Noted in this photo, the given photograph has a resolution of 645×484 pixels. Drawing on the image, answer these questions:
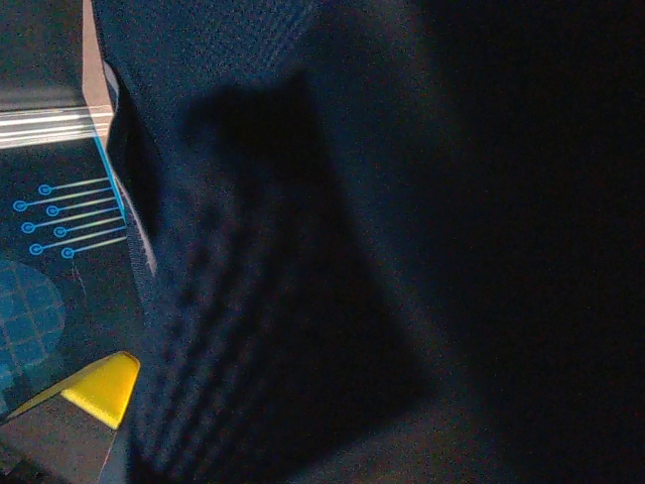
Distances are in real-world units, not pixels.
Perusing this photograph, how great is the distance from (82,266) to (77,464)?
53.7 centimetres

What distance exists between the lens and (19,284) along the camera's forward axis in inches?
23.82

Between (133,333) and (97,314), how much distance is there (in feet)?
0.217

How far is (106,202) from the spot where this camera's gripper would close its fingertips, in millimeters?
720

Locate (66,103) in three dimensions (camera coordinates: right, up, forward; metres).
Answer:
(-0.425, 0.235, 0.643)

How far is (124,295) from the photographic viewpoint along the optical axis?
680mm

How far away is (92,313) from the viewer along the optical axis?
649mm

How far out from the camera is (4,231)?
606 mm

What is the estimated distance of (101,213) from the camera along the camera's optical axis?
0.684 metres

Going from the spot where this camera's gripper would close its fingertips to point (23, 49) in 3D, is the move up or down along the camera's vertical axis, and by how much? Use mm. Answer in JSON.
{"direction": "up", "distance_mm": 285}

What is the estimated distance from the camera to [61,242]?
64.4 centimetres

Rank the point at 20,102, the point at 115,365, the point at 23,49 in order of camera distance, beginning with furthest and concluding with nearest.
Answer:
the point at 20,102 > the point at 23,49 > the point at 115,365

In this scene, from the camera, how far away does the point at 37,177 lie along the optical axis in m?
0.642

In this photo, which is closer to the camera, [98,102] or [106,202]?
[98,102]

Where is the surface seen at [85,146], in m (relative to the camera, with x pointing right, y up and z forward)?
(-0.420, 0.175, 0.688)

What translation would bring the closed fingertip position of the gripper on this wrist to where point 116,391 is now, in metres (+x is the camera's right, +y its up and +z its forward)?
(-0.118, -0.047, 0.127)

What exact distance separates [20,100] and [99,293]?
320 millimetres

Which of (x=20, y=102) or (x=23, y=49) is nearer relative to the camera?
(x=23, y=49)

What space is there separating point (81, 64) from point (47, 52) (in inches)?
1.87

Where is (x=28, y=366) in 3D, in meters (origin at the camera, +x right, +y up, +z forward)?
(-0.449, -0.183, 0.593)

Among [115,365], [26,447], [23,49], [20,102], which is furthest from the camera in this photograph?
[20,102]

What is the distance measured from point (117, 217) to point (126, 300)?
0.149 m

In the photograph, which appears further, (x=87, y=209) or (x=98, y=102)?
(x=87, y=209)

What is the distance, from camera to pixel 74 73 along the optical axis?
0.577 m

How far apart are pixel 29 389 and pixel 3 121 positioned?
41.4 cm

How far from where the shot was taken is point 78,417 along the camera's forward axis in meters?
0.204
